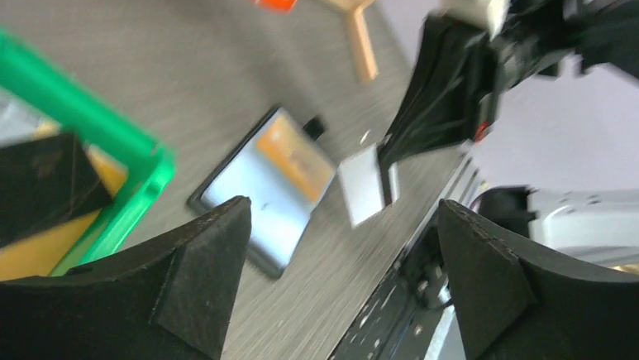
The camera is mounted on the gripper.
is the dark card on the gripper's right side
(Y/N) -> N
distance gripper fingertips→the green tray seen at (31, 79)? -> 19.5 centimeters
Report the distance the dark card lies ahead of the fingertips along the gripper's heading. -> 3.4 centimeters
